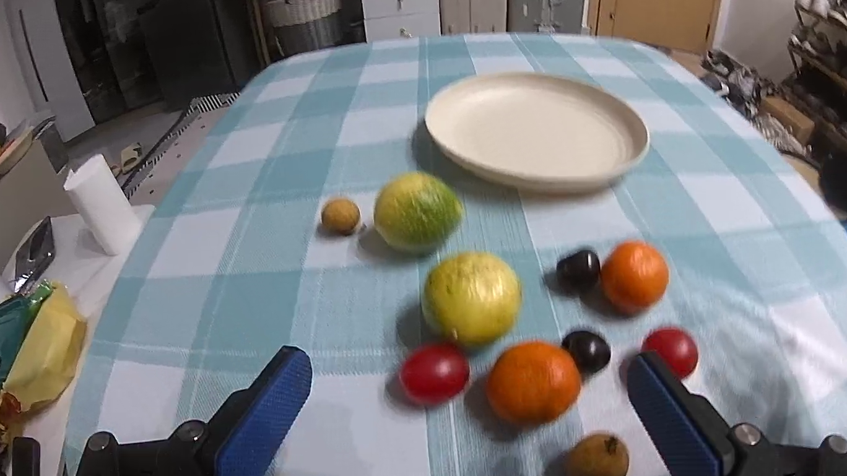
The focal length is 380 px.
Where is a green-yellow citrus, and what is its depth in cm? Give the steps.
Position in the image: (418, 210)
Edges: (385, 242), (445, 183)
Size in the image = sqrt((445 - 385)^2 + (242 - 183)^2) = 84 px
Real size ≈ 5.9 cm
Distance from the camera = focal length * real size / size in the image = 380 * 5.9 / 84 = 26.7 cm
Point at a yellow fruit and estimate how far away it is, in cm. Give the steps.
Position in the image: (470, 298)
Edges: (421, 300), (522, 300)
Size in the image = 522 - 421 = 101 px
Real size ≈ 5.4 cm
Distance from the camera = focal length * real size / size in the image = 380 * 5.4 / 101 = 20.3 cm
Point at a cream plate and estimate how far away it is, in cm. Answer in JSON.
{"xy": [537, 138], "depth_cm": 39.1}
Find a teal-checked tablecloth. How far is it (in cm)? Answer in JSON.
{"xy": [756, 254], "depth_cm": 27.9}
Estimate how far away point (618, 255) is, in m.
0.24
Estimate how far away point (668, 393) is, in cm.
9.0
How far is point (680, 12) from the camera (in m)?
2.18
